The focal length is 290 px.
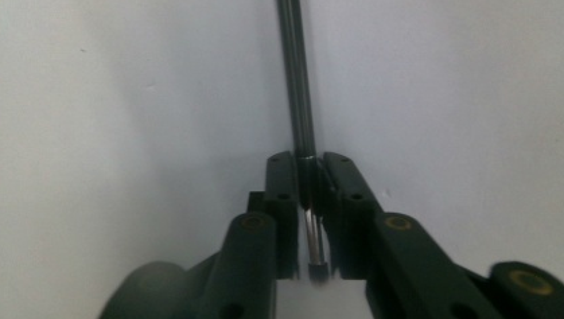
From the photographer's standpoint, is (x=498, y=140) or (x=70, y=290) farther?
(x=70, y=290)

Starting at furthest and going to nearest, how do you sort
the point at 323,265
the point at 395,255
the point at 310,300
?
the point at 310,300 > the point at 323,265 > the point at 395,255

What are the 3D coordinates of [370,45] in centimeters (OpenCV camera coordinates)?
(3.0, -3.8, 9.7)

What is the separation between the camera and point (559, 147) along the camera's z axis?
0.335ft

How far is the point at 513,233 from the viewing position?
0.110 m

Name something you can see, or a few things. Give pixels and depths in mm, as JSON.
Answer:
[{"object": "shiny metal ferrule", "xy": [296, 84], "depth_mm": 97}]

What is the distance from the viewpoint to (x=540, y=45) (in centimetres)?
9.5

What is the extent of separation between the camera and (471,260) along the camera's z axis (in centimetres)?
11.3

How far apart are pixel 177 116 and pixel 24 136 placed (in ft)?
0.195

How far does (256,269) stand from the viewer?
52 millimetres

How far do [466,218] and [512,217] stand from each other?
0.017 m

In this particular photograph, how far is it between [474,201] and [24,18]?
172mm

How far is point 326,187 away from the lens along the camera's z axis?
0.081m

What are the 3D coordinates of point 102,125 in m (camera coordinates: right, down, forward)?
(-0.066, -0.012, 0.107)

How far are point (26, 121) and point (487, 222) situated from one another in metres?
0.177

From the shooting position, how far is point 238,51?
10.0 centimetres

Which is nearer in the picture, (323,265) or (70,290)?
(323,265)

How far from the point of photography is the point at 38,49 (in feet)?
0.333
